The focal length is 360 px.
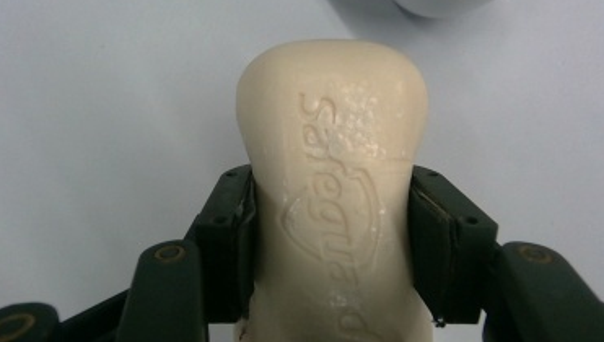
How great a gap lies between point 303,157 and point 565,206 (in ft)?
0.63

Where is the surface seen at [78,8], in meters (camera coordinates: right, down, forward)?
(-0.117, -0.085, 0.183)

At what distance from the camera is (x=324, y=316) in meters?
0.08

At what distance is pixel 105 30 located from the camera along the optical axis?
184 millimetres

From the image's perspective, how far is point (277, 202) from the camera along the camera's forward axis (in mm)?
80

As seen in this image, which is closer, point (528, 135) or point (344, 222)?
point (344, 222)

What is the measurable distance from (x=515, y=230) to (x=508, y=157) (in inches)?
1.60

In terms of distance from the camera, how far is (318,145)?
0.08 metres

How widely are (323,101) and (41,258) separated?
171mm

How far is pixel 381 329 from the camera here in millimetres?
76

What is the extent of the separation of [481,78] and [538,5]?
2.31 inches

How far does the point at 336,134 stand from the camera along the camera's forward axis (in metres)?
0.08

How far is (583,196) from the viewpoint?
20.1 centimetres

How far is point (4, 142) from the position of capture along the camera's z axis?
17.4cm

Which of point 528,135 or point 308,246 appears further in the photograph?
point 528,135

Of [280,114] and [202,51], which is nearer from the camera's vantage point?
[280,114]

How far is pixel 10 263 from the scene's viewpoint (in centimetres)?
17.0

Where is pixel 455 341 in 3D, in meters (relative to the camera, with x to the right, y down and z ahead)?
(0.081, 0.090, 0.187)

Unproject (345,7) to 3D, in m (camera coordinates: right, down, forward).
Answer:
(0.024, -0.091, 0.196)

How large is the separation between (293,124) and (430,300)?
0.05 meters
